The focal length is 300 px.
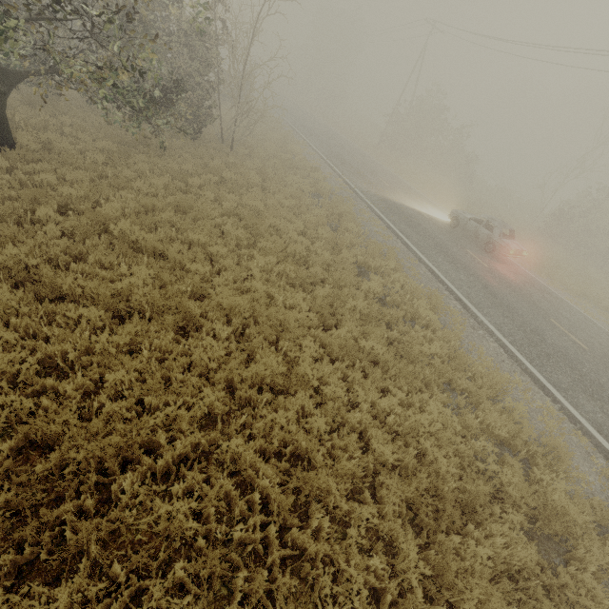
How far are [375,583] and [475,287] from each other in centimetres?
1060

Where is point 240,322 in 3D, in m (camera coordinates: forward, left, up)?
(6.45, 1.36, -0.37)

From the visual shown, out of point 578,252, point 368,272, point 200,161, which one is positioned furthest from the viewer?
point 578,252

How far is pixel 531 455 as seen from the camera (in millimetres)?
6129

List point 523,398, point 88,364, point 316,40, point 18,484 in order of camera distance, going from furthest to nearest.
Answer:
point 316,40 > point 523,398 > point 88,364 > point 18,484

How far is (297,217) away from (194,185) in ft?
13.6

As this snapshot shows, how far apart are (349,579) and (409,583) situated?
3.27ft

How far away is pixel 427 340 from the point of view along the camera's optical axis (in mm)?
7992

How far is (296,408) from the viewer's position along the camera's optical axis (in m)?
5.19

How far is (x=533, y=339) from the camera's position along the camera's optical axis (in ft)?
32.2

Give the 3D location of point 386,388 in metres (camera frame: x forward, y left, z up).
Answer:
(6.59, -1.78, -1.82)

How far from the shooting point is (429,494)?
4.88 metres

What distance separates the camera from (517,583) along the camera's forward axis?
4484mm

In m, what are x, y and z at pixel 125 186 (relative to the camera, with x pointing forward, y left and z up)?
(9.62, 5.67, 3.71)

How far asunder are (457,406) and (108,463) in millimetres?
6539

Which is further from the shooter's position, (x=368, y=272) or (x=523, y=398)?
(x=368, y=272)

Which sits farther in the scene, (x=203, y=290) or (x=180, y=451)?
(x=203, y=290)

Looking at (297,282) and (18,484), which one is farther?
(297,282)

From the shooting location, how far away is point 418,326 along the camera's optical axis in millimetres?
8195

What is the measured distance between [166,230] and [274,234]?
10.9 ft

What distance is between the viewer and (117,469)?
12.8 feet

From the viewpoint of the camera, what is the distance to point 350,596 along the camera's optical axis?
359 centimetres

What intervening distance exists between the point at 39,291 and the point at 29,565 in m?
4.29
